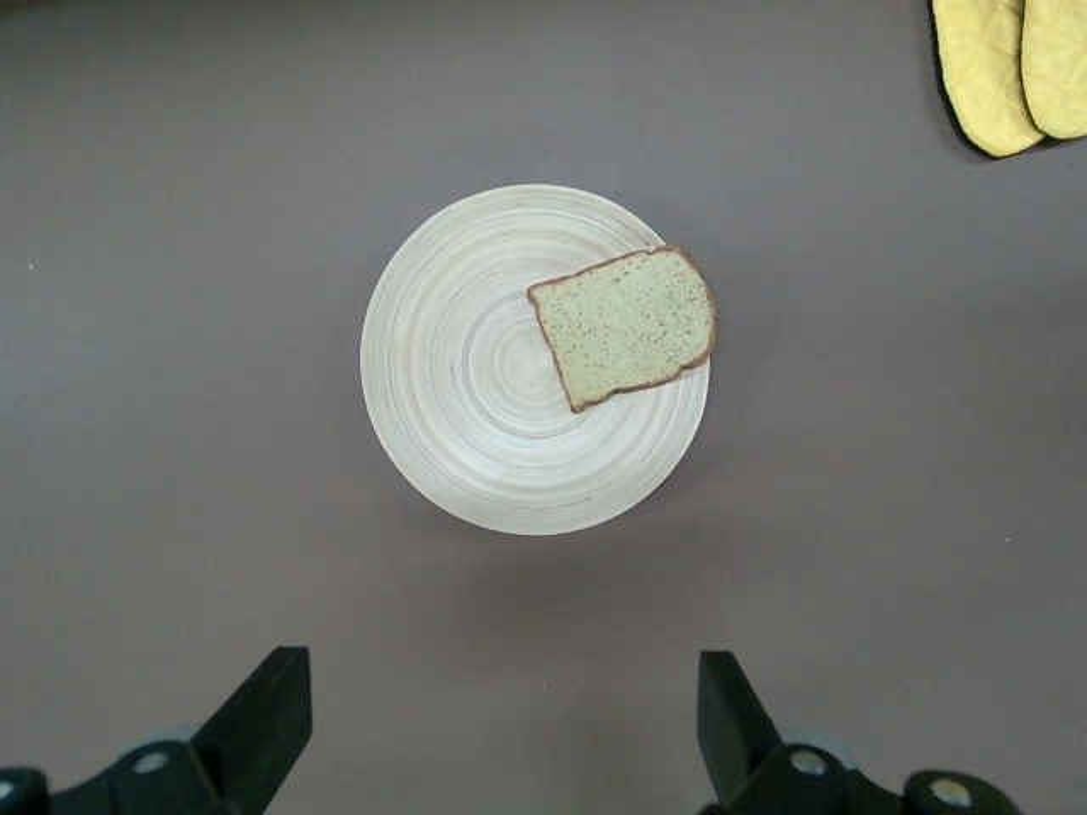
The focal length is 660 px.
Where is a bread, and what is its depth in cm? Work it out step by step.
Position in the image: (624, 328)
Edge pixels: (550, 352), (710, 296)
Size in the image = sqrt((710 - 550)^2 + (352 - 296)^2) = 170 px
Physical size: about 14.2 cm
Depth = focal length * physical size / size in the image = 660 * 14.2 / 170 = 55.1 cm
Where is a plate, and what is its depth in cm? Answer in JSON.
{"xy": [478, 364], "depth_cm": 59.3}
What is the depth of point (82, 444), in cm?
61.2
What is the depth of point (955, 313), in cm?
57.5
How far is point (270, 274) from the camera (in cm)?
58.9
